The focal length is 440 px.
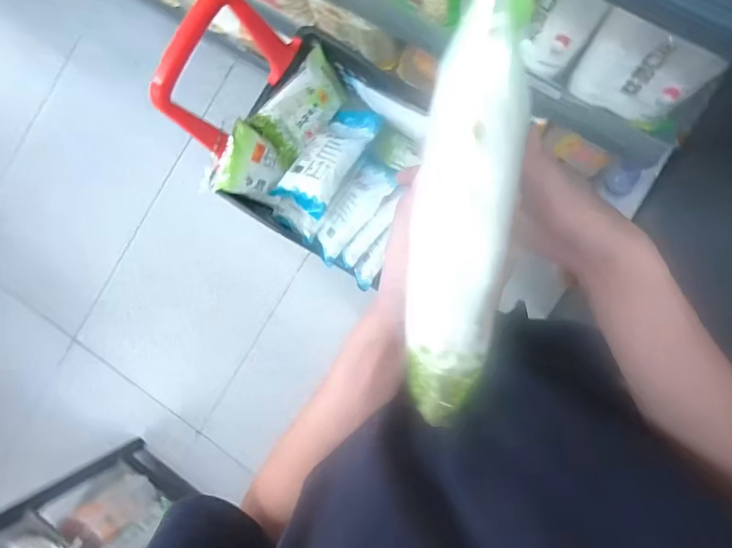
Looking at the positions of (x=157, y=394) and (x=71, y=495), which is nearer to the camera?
(x=71, y=495)

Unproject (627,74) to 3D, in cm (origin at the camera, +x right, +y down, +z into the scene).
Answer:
(36.7, -28.1, 61.1)

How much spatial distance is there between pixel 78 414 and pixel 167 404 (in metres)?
0.421

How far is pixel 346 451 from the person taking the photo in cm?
31.7

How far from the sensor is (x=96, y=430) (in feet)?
5.923

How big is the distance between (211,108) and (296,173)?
0.828m

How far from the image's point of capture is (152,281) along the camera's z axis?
5.688 feet

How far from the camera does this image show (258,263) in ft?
5.438

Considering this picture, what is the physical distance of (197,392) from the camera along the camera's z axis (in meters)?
1.725

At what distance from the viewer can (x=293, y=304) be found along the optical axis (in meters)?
1.644

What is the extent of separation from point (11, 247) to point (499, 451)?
2203mm

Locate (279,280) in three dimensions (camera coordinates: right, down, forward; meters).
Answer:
(-0.326, 0.024, 1.649)

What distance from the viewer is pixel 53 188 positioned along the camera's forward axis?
6.712ft

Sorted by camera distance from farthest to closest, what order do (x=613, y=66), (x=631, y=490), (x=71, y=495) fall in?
(x=71, y=495) > (x=613, y=66) > (x=631, y=490)

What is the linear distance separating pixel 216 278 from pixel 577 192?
1.597 metres

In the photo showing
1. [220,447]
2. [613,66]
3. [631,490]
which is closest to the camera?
[631,490]

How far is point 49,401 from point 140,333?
540 millimetres

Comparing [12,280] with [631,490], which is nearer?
[631,490]

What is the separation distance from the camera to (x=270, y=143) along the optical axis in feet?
3.020

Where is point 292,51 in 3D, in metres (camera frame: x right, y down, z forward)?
(-0.148, -0.451, 0.881)

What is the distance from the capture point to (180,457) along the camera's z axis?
5.721 ft

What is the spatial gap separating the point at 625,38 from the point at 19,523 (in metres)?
1.741

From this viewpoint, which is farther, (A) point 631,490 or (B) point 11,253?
(B) point 11,253
